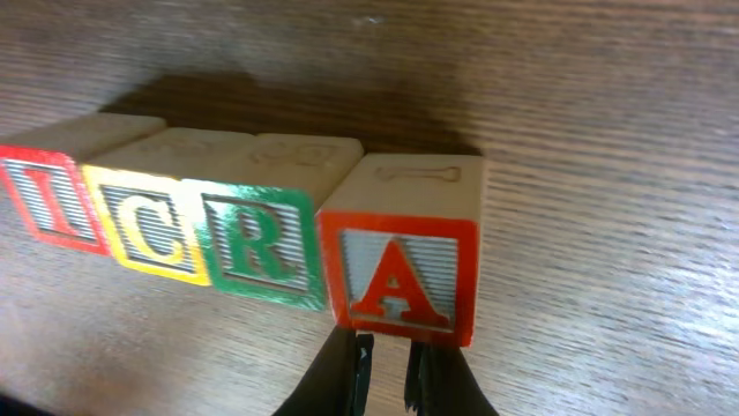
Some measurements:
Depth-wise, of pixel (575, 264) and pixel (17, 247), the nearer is pixel (575, 264).
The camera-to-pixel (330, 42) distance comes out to 87 millimeters.
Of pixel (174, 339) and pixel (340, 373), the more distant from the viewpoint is pixel (174, 339).
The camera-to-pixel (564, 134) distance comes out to 80 millimeters.
